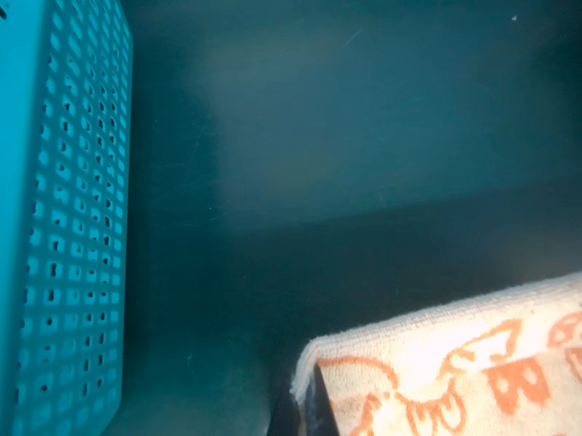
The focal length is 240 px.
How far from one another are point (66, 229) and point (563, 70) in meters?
0.363

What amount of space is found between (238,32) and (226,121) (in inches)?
3.11

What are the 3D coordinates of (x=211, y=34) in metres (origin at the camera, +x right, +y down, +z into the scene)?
(-0.067, -0.144, 0.222)

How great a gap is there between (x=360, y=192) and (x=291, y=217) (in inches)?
2.17

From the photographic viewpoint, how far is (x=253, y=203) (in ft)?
0.605

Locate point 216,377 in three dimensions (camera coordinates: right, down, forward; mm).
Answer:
(-49, 99, 156)

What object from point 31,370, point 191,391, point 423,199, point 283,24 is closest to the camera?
point 31,370

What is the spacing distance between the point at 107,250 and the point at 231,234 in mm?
73

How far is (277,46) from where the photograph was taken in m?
0.218

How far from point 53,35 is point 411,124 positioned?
0.703ft

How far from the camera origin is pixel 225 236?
0.179 m

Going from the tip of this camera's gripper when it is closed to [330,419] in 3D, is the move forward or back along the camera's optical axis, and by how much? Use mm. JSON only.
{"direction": "back", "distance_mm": 26}

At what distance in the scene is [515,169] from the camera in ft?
0.614

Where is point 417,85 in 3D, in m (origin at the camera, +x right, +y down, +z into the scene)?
(0.105, -0.101, 0.206)

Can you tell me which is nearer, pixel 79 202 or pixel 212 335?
pixel 79 202

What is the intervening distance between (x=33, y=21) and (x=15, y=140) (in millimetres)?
43

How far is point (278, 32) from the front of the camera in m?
0.221

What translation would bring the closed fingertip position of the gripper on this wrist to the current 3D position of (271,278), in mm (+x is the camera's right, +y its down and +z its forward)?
(-16, -17, 81)

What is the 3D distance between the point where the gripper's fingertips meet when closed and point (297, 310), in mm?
76

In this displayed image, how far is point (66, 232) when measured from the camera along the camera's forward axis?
0.112 metres

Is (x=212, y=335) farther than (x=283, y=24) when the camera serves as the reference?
No

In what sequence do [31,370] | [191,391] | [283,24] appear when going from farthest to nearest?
1. [283,24]
2. [191,391]
3. [31,370]

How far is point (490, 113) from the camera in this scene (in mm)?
199

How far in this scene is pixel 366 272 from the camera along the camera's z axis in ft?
0.559

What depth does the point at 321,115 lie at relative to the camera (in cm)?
20.1

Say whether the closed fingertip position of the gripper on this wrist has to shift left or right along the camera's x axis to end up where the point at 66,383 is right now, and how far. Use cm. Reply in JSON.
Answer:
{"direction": "left", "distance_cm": 9.9}

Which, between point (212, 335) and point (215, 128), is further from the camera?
point (215, 128)
